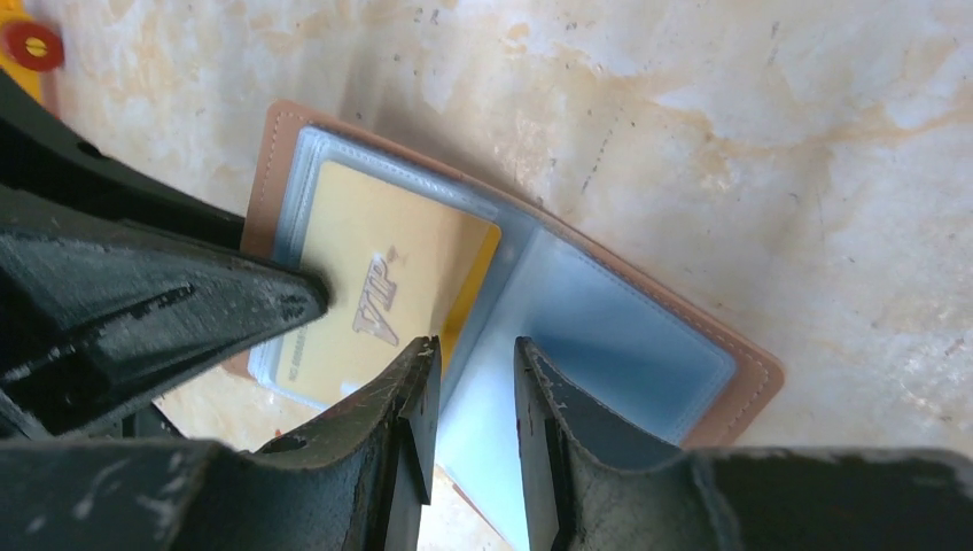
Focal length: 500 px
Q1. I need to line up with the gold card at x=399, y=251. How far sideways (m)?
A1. left 0.022

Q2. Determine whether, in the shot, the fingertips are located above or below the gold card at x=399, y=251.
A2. below

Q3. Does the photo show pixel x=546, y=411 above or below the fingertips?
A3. below

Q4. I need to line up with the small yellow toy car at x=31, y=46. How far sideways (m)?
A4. left 0.265

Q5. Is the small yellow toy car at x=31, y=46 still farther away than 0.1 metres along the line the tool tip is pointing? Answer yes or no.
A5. yes

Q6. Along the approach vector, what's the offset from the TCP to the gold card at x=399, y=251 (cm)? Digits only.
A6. 2.1

